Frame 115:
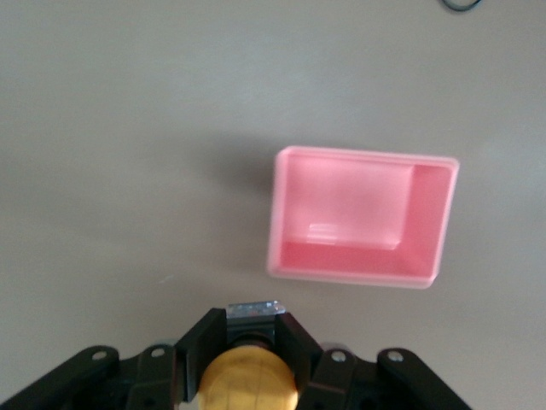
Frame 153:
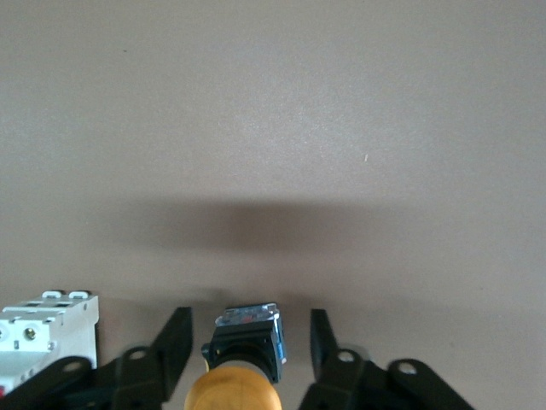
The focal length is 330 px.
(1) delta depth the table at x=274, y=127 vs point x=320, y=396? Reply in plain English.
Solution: The additional distance from the camera to the table at x=274, y=127, beyond point x=320, y=396, is 4.1 inches.
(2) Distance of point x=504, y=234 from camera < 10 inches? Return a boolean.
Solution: true
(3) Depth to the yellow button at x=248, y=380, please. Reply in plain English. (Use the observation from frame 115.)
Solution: The camera depth at the yellow button at x=248, y=380 is 4.9 inches.
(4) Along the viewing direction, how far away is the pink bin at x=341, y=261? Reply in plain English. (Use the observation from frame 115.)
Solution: From where the picture was taken, the pink bin at x=341, y=261 is about 12.1 inches away.
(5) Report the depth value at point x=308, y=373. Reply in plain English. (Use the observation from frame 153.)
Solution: Looking through the camera, point x=308, y=373 is about 8.0 inches away.
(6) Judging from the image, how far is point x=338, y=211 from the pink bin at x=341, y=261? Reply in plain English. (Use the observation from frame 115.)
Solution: The distance separating point x=338, y=211 and the pink bin at x=341, y=261 is roughly 2.3 inches.
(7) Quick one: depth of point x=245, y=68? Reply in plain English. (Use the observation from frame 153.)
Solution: The camera's distance to point x=245, y=68 comes out to 7.5 inches.
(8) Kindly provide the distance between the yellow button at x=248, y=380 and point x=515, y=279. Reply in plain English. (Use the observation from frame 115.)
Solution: Taking depth into account, the yellow button at x=248, y=380 and point x=515, y=279 are 14.2 inches apart.
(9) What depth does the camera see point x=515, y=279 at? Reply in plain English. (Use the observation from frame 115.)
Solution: The distance between the lens and point x=515, y=279 is 14.2 inches.
